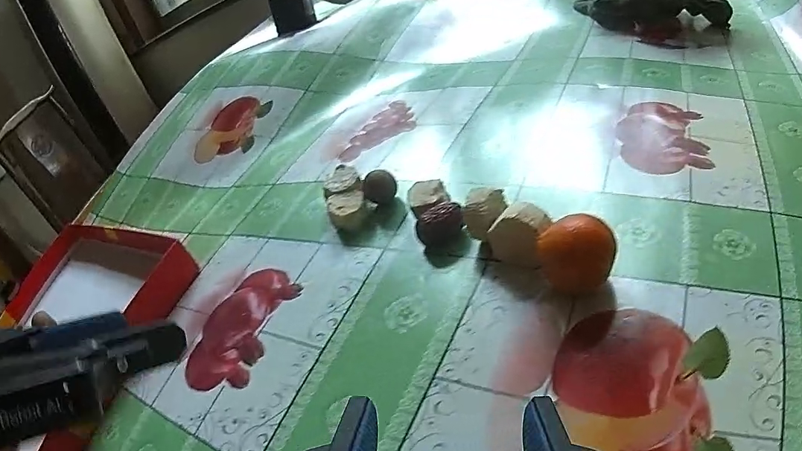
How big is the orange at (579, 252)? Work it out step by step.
Physical size ≈ 3.4 cm
Edge pixels: (542, 271), (614, 235)
Size in the image = sqrt((614 - 542)^2 + (271 - 235)^2) = 80 px
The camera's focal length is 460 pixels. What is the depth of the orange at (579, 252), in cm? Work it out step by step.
Distance from the camera = focal length * physical size / size in the image = 460 * 3.4 / 80 = 19.6 cm
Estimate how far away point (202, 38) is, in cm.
146.9
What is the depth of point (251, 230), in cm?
30.9
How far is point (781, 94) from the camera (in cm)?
26.0
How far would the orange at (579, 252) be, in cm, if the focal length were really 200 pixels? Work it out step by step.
Distance from the camera = focal length * physical size / size in the image = 200 * 3.4 / 80 = 8.5 cm
